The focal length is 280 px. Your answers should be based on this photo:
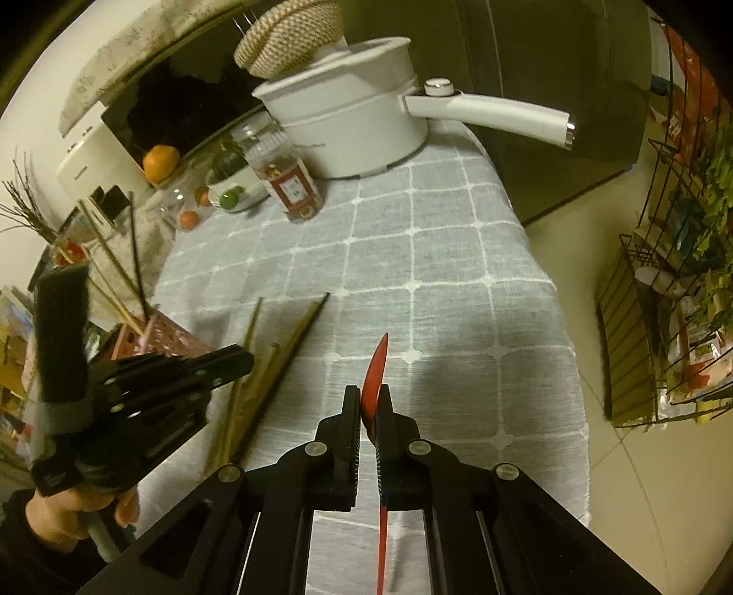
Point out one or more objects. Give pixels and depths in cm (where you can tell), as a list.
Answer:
- red spoon (377, 366): 13.1 cm
- red label (287, 178): 29.6 cm
- big white pot (348, 128): 28.6 cm
- white bowl (234, 188): 35.8 cm
- orange (161, 163): 33.9 cm
- wire rack (664, 284)

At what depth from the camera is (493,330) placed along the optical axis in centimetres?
21.4

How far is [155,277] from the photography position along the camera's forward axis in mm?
591

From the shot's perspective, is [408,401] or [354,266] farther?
[354,266]

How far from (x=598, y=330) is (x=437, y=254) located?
0.460 metres

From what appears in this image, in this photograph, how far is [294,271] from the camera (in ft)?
1.036

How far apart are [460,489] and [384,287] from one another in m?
0.223

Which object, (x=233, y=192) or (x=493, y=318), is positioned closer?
(x=493, y=318)

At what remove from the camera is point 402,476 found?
6.8cm

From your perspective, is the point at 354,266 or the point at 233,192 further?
the point at 233,192

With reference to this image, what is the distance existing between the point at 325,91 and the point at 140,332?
0.338m

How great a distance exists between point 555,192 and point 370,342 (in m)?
0.678

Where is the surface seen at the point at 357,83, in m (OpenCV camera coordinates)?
(-0.013, -0.267, 0.233)

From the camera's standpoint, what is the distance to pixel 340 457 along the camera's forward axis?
73mm

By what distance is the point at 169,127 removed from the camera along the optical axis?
359 mm

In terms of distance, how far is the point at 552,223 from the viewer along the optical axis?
0.596 m

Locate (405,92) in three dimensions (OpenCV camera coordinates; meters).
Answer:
(0.046, -0.286, 0.263)

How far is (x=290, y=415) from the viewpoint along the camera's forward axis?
0.233 meters
